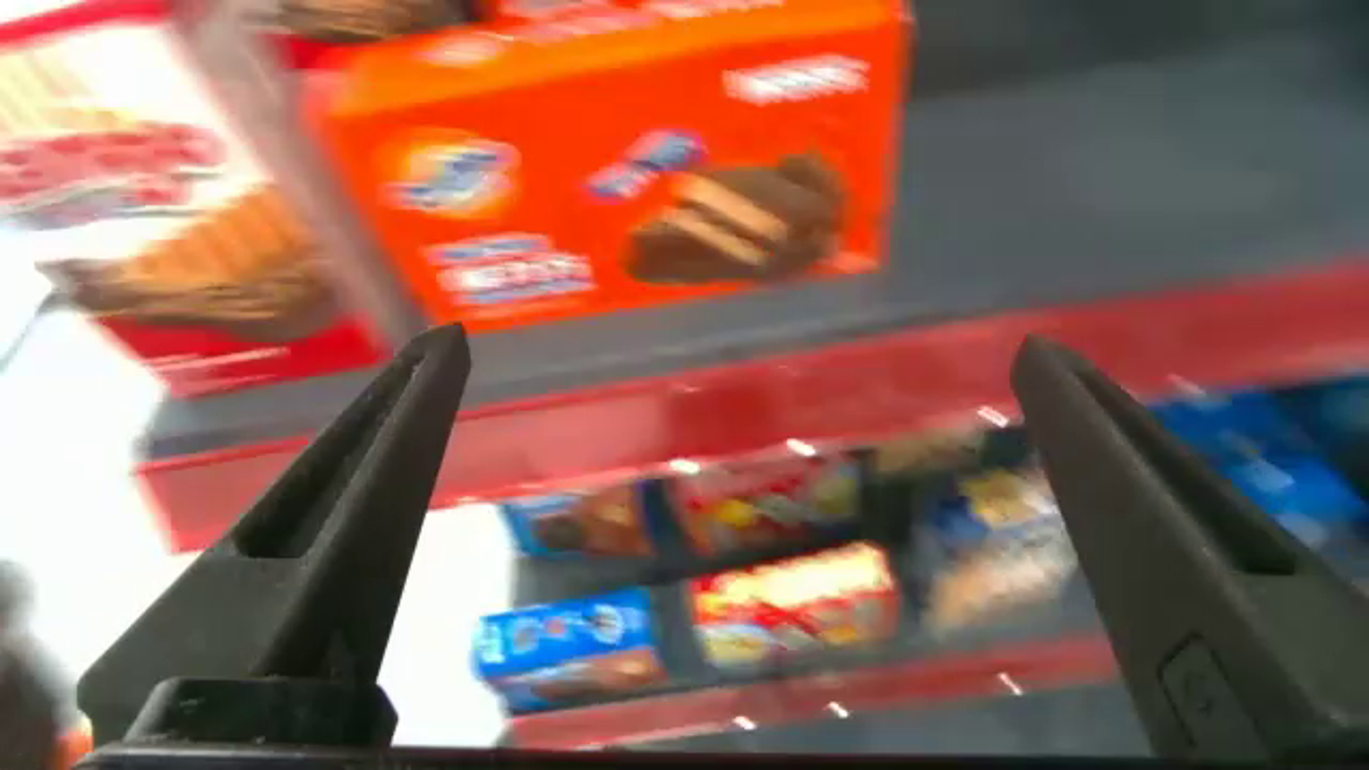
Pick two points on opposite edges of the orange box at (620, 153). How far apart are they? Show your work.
Physical span: about 17.6 cm
Opposite edges: (354, 194), (900, 110)
Apparent span = sqrt((900 - 354)^2 + (194 - 110)^2) = 552 px
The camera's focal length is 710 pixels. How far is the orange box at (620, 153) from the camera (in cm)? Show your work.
Distance from the camera = focal length * physical span / apparent span = 710 * 17.6 / 552 = 22.6 cm
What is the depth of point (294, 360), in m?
0.272
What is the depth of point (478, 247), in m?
0.249
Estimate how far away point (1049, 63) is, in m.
0.359
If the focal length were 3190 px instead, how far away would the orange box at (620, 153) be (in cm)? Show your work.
Distance from the camera = focal length * physical span / apparent span = 3190 * 17.6 / 552 = 101.7 cm
